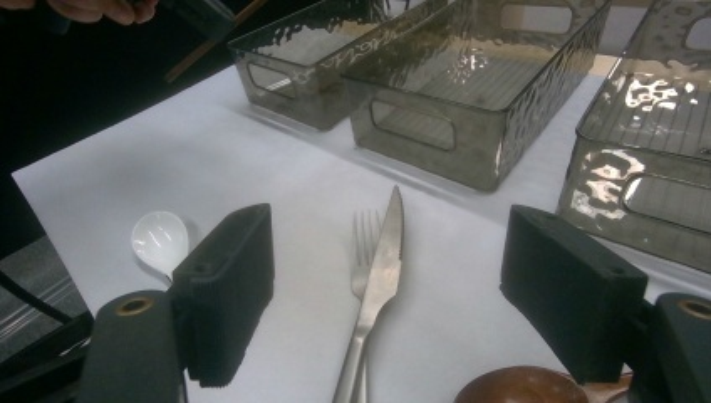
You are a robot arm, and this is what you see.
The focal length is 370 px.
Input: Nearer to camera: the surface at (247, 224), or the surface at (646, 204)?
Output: The surface at (247, 224).
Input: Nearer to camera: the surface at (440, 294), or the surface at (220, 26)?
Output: The surface at (440, 294).
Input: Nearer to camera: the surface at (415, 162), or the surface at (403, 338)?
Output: The surface at (403, 338).
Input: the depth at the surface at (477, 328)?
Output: 21.9 cm.
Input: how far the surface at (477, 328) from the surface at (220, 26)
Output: 30.1 cm.
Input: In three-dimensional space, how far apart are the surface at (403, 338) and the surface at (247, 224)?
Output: 16.8 cm.
